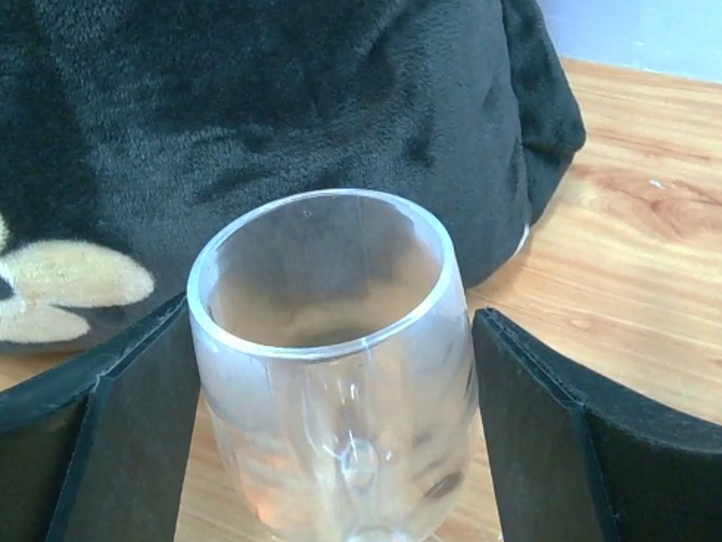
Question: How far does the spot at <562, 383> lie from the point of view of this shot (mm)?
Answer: 96 mm

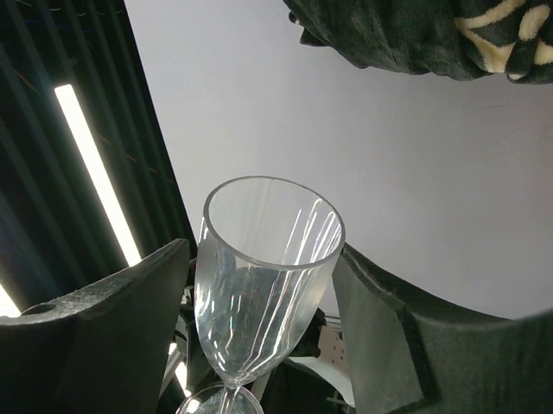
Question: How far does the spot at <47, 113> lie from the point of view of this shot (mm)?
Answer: 1666 mm

